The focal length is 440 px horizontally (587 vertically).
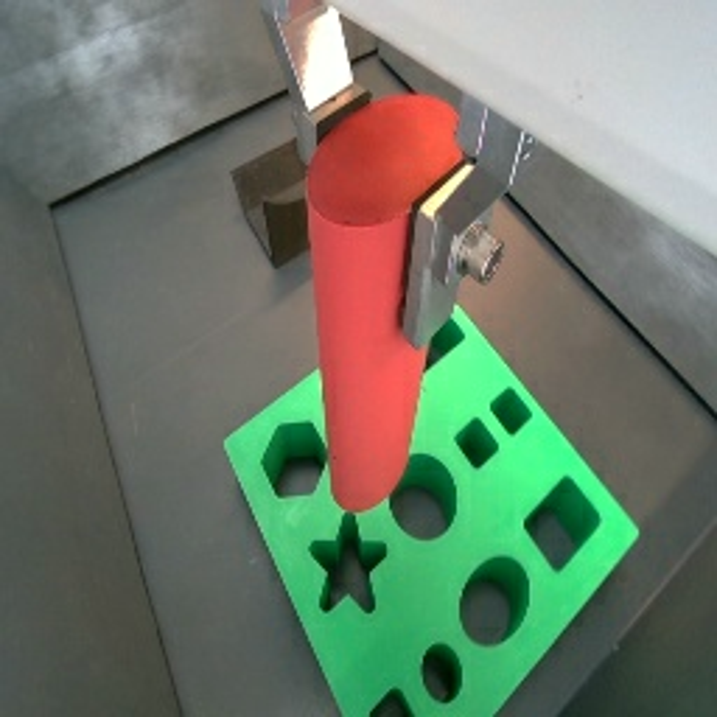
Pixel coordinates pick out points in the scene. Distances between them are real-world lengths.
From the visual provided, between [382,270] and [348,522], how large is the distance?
24.0 centimetres

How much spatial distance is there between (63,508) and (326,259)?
1.045 feet

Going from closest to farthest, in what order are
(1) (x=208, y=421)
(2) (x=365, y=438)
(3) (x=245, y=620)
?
(2) (x=365, y=438)
(3) (x=245, y=620)
(1) (x=208, y=421)

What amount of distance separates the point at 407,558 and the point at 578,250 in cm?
34.1

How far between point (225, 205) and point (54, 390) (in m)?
0.25

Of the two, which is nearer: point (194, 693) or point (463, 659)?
point (463, 659)

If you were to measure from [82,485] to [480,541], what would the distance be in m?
0.32

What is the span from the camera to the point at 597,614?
0.34 metres

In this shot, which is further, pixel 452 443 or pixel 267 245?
pixel 267 245

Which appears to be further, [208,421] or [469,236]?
[208,421]

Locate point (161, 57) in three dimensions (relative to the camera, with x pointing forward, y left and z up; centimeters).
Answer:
(57.9, 25.2, 30.4)

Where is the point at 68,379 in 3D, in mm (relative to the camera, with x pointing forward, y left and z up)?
(414, 268, -13)

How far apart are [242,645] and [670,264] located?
0.48 m

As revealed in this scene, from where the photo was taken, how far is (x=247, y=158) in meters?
0.59

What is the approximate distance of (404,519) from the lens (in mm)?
376

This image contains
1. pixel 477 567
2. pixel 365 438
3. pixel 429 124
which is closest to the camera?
pixel 429 124

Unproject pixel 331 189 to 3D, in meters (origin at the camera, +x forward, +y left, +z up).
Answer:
(0.128, 0.005, 0.038)

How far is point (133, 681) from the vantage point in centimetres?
30.4

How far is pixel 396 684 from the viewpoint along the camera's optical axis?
0.28 meters

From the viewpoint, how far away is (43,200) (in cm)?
54.4

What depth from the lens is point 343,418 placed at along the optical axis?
0.18 meters

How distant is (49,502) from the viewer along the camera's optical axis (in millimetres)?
335

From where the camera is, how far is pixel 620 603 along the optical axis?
0.34 meters
